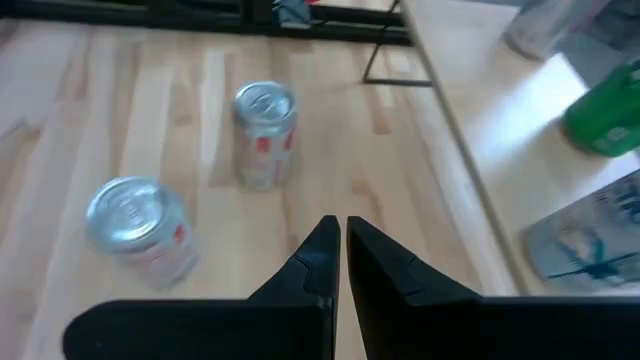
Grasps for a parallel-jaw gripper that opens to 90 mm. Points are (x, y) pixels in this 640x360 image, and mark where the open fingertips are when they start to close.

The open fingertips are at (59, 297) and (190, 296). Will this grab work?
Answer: No

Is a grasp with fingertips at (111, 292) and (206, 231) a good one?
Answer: No

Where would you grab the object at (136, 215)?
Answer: [[90, 263], [192, 200]]

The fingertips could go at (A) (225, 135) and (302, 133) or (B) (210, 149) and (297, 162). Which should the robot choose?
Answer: A

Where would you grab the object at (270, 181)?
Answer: [[222, 121], [304, 128]]

